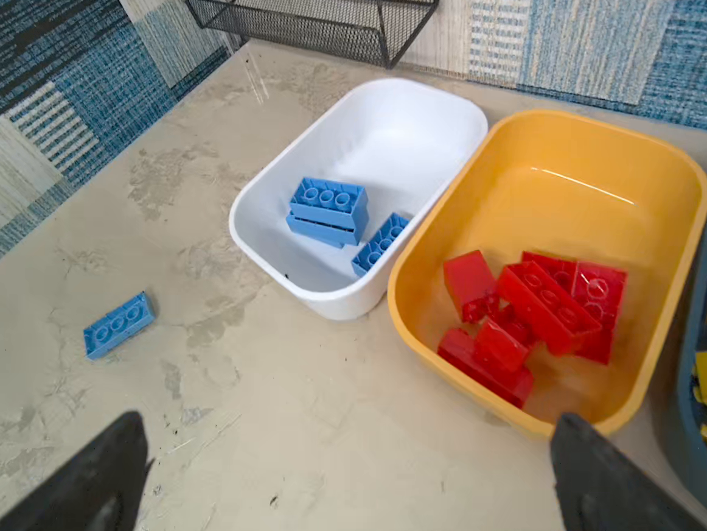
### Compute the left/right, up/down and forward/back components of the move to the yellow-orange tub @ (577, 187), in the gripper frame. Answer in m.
0.218 right / 0.071 down / 0.288 forward

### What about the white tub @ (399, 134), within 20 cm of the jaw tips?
nope

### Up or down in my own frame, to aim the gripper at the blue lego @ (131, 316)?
down

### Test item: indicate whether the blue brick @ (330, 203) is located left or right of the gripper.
left

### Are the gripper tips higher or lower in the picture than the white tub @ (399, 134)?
lower

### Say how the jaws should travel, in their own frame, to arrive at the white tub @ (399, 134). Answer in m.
0.063 right / 0.058 down / 0.404 forward

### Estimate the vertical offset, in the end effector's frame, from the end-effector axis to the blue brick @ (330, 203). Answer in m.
0.071 down

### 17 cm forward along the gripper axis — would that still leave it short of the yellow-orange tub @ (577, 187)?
yep

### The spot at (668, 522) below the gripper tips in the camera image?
yep

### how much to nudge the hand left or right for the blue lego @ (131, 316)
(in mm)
210 left

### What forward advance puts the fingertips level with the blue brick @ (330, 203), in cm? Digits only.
26.1

